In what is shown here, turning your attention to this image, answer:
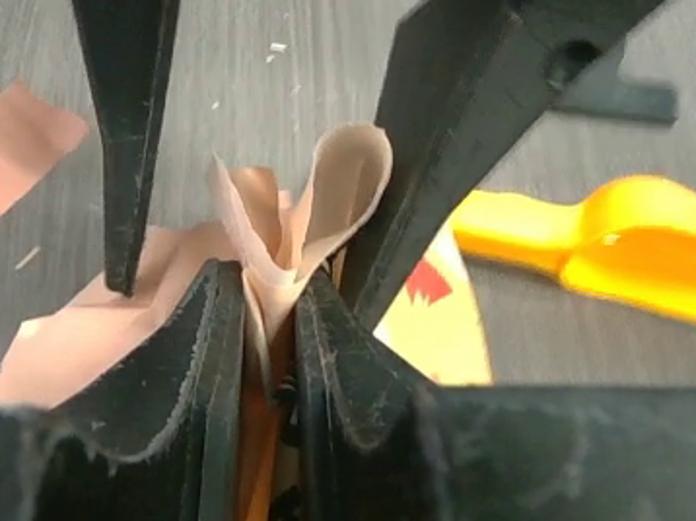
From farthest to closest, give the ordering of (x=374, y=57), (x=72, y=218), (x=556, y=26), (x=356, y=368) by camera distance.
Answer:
(x=374, y=57) > (x=72, y=218) > (x=556, y=26) > (x=356, y=368)

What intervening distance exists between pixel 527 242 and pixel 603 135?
11.0 centimetres

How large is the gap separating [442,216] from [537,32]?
41 millimetres

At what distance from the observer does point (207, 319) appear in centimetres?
11.1

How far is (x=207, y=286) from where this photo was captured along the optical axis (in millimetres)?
126

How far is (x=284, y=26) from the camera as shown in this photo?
383mm

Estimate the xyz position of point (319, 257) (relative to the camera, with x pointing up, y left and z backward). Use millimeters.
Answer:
(1, 5, -139)

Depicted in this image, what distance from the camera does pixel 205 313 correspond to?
112 millimetres

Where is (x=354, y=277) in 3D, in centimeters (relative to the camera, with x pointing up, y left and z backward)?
(-0.3, -0.1, -15.9)

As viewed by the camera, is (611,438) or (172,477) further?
(172,477)

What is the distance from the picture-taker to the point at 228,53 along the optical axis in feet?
1.210

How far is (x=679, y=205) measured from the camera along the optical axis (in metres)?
0.328

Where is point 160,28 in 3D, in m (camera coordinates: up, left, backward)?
(0.036, 0.029, -0.114)

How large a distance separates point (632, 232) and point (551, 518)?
0.318 metres

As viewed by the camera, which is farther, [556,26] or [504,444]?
[556,26]

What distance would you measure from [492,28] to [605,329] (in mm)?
268

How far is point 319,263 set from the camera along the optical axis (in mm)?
140

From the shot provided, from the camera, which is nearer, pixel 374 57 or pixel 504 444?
pixel 504 444

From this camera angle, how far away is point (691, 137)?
0.420 meters

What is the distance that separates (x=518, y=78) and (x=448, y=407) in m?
0.098

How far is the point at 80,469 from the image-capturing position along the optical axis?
42 mm

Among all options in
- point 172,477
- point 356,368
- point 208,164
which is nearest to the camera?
point 172,477
